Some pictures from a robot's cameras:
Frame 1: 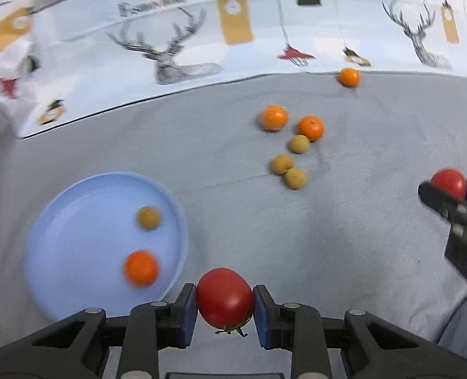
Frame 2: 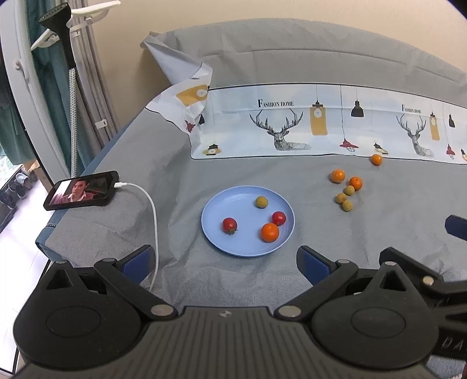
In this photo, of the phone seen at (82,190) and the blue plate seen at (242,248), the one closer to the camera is the phone.
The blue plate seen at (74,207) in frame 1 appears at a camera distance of 0.341 m.
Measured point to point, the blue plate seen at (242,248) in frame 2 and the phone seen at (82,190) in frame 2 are 0.317 m apart.
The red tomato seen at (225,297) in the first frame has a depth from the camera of 0.130 m.
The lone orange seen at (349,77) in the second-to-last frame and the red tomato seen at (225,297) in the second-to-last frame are 0.482 m apart.
